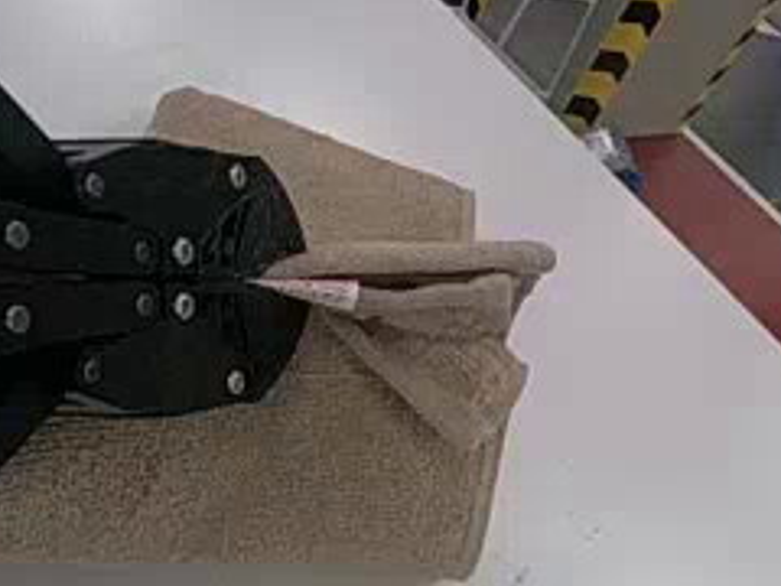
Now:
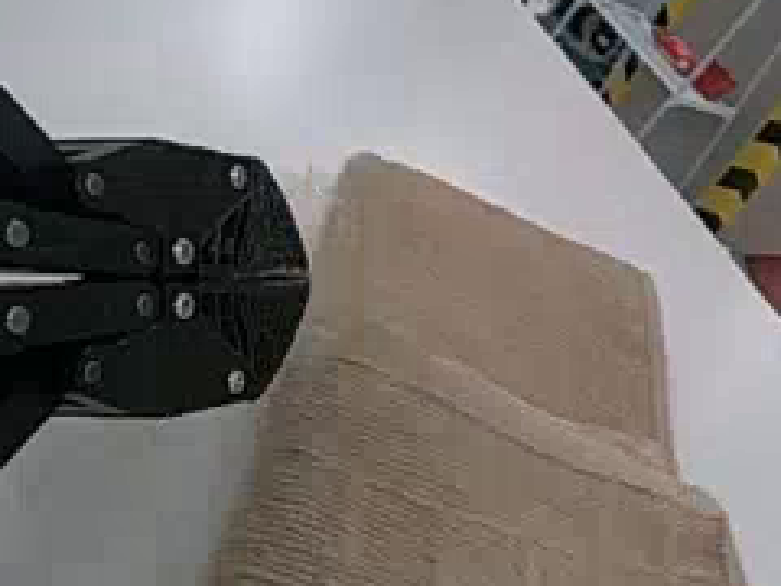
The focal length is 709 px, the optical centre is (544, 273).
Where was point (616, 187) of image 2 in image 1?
[421, 47]
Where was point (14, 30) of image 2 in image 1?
out of view
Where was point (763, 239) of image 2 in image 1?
[642, 120]
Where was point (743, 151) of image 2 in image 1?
[610, 33]
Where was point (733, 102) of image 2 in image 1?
out of view
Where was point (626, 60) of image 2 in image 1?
out of view
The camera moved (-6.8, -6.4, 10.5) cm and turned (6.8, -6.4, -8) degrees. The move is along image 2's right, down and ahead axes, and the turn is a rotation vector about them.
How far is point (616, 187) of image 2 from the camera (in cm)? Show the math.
In image 1: (421, 47)
Lens distortion: small
With the camera's turn undone = (421, 47) rotated by (-6.8, 6.4, 8) degrees = (529, 130)
Parallax in x = 529 - 616 = -87 px
Pixels from centre = 529 - 544 = -15 px
Depth = (focal length × move right - pixels from centre × move ahead) / parallax = (709 × (-6.8) - (-15) × 10.5) / (-87) = (-4821.2 - (-157.5)) / (-87) = -4663.7 / (-87) = 53.6 cm
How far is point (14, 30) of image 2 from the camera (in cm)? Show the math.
In image 1: out of view, so can't triangulate
Depth ≈ 31.6 cm
